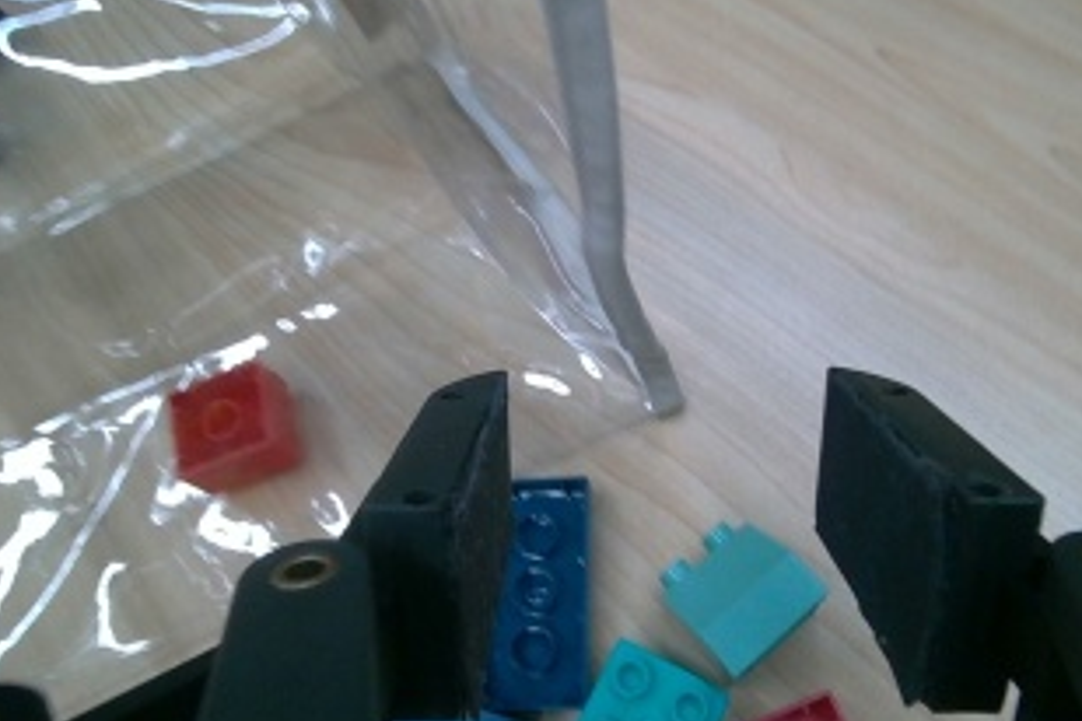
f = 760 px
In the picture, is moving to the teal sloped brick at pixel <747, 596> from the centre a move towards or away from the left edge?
Away from.

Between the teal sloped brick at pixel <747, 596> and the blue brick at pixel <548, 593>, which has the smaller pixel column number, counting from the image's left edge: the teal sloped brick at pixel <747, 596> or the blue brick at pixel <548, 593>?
The blue brick.

